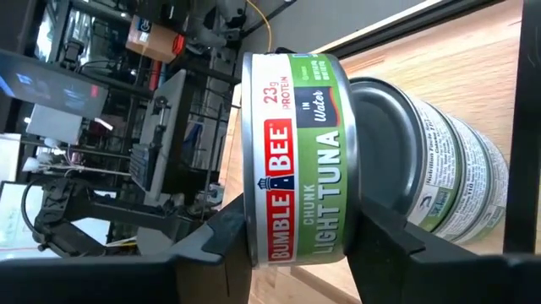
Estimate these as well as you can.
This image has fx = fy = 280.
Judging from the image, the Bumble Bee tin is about 7.0 centimeters long.
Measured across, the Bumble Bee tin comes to 3.2 centimeters.
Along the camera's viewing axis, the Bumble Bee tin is 7.6 centimeters out.
